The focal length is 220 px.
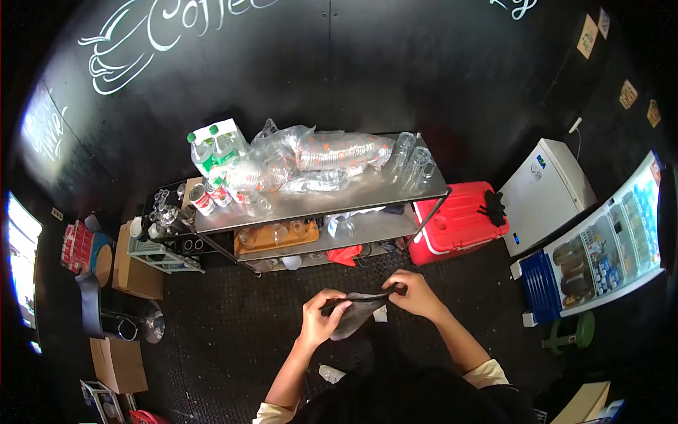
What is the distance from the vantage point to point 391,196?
2.568 feet

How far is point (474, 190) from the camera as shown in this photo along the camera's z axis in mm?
1210

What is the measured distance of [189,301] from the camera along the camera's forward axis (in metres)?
1.21

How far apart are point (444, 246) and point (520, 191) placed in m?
0.84

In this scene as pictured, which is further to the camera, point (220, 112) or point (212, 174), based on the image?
point (220, 112)

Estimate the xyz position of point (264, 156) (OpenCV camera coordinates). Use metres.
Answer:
(-0.291, -0.229, 0.738)

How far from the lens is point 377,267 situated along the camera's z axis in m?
1.39

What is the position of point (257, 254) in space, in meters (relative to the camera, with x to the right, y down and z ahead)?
(-0.442, 0.182, 1.048)

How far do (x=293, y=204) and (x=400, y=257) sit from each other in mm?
905

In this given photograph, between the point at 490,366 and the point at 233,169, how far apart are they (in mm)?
807

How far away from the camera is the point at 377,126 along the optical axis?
87.1cm

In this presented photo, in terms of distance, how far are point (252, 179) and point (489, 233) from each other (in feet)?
4.09

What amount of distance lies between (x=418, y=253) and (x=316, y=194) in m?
0.78

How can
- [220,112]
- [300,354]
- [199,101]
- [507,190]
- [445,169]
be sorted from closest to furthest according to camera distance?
[300,354] → [199,101] → [220,112] → [445,169] → [507,190]

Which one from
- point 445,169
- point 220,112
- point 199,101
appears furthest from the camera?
point 445,169

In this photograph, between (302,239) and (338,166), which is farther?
(302,239)

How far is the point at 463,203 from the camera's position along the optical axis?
1.17 metres

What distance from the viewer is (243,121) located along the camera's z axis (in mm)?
695

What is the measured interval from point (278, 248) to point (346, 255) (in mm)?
372

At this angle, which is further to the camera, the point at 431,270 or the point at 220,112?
the point at 431,270

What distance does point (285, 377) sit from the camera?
0.33 metres

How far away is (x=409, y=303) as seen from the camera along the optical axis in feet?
1.21

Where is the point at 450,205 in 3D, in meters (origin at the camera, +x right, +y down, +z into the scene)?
(0.618, -0.076, 1.147)
